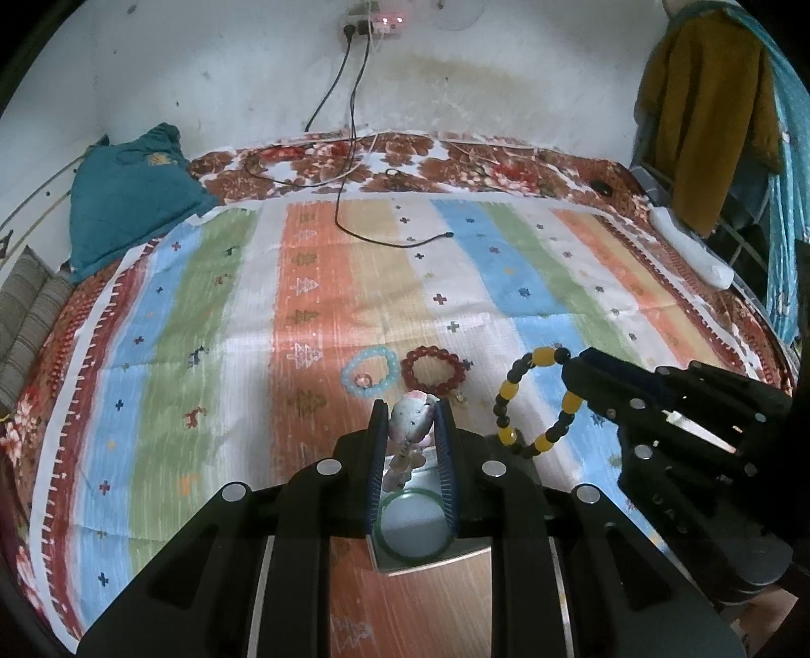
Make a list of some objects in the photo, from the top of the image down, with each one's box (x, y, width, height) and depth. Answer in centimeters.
- red beaded bracelet: [401, 346, 65, 50]; 34.1 cm
- light blue beaded bracelet: [341, 346, 59, 52]; 36.3 cm

